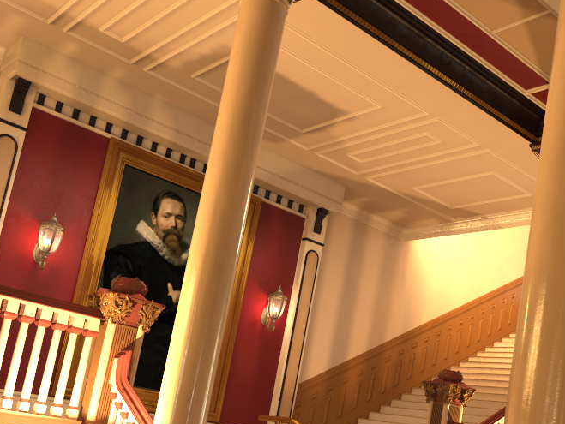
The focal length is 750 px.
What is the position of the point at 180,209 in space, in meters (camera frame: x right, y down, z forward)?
(-1.43, -0.02, 10.73)

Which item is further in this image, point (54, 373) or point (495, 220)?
point (495, 220)

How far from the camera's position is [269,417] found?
782 cm

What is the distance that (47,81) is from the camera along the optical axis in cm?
943

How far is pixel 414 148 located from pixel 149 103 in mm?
3578

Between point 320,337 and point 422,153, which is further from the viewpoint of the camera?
point 320,337

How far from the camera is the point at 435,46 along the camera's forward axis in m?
7.46

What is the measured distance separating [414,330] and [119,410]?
29.4 ft

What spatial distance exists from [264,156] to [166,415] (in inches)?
267

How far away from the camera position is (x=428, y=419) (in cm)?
848

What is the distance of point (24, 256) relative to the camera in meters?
9.32

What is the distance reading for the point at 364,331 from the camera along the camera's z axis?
13.0 m

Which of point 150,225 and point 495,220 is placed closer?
point 150,225

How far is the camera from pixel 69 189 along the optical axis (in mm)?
9795

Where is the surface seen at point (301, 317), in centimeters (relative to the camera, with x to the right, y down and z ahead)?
(33, 167, 1171)

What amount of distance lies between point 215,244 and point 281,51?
153 inches

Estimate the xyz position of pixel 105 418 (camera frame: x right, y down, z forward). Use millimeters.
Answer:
(-1391, 1641, 5844)

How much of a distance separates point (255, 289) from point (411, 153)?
121 inches

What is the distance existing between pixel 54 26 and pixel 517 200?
274 inches

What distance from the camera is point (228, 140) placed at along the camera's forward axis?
5421 mm

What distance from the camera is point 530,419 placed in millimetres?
2197

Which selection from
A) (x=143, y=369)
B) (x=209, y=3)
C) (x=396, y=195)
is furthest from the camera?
(x=396, y=195)

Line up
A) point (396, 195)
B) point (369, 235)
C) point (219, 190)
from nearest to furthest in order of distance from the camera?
point (219, 190), point (396, 195), point (369, 235)
